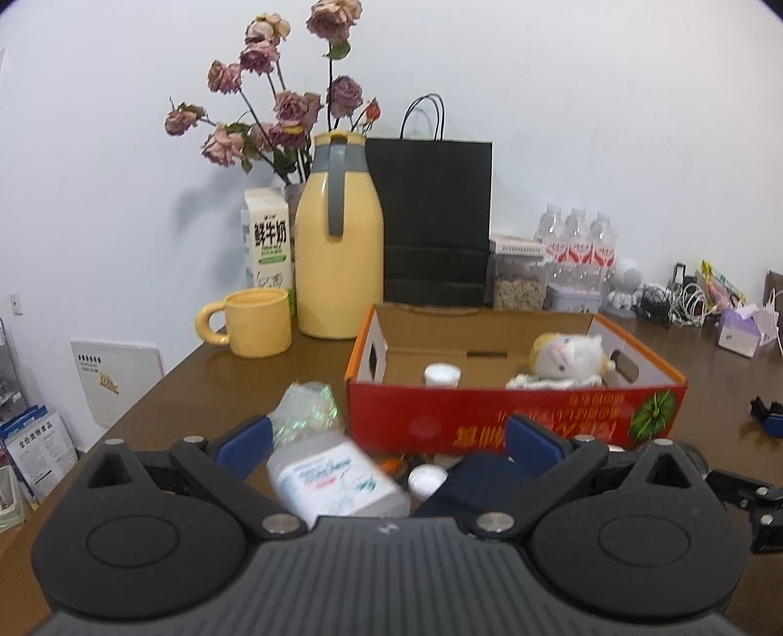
> Not the length, the width: how wide is the yellow jug near (338,230)?
a: 20.6 centimetres
b: 13.2 centimetres
c: 50.0 centimetres
d: 32.1 centimetres
b
> Guess how far the yellow jug near (338,230) is from the lens.
a: 48.8 centimetres
b: 32.5 centimetres
a
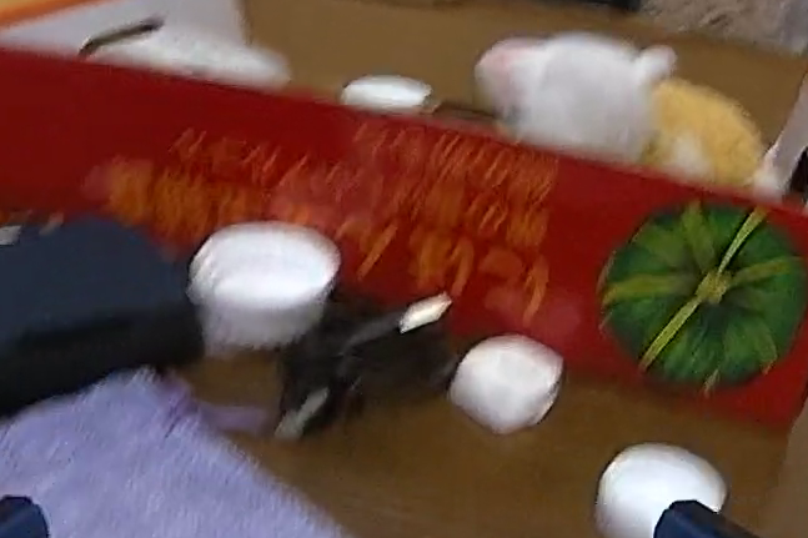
> Not the length, the width: how wide is the smaller white cap near (508,380)?
a: 0.5 centimetres
b: 2.8 centimetres
c: 1.5 centimetres
d: 0.8 centimetres
b
> Guess how far the plush toy near (571,92) is from the lens.
a: 29.9 centimetres
b: 14.2 centimetres
a
